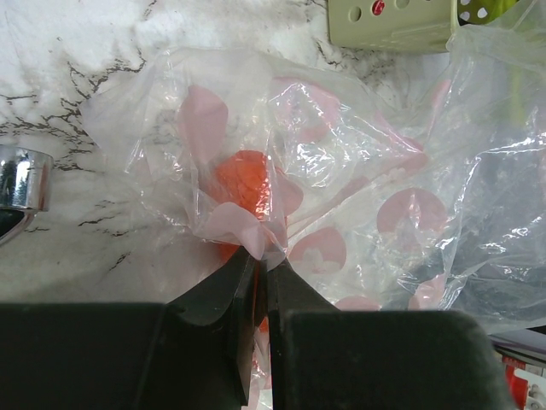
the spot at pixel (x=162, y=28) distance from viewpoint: 0.14 metres
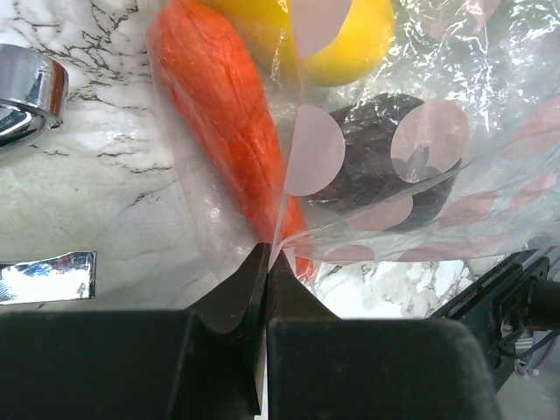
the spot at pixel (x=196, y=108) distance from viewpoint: 0.14 metres
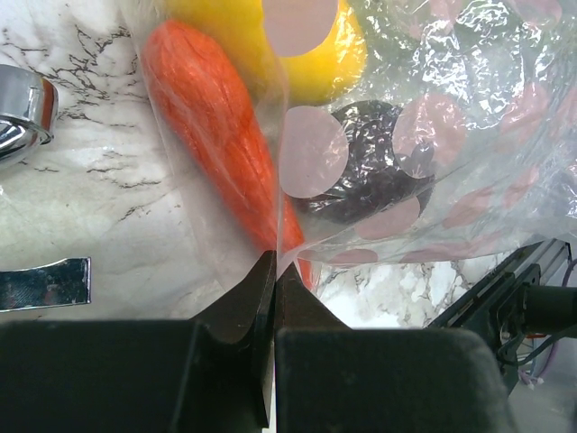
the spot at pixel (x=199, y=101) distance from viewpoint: 0.14 metres
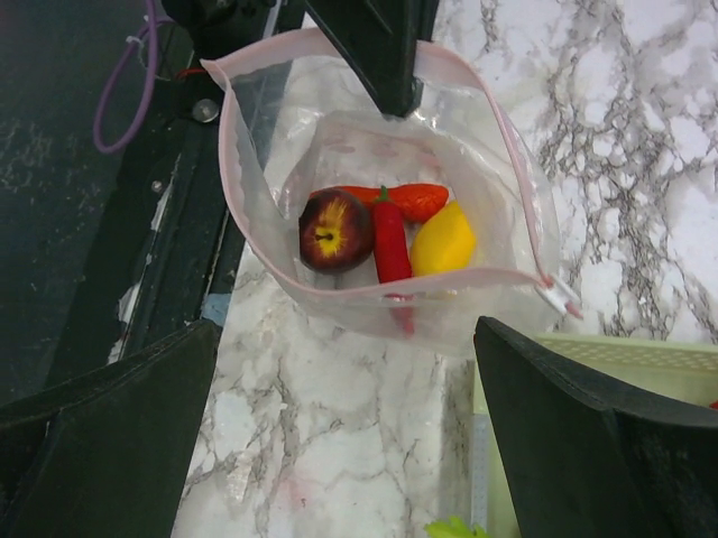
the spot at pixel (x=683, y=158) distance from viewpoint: 0.47 metres
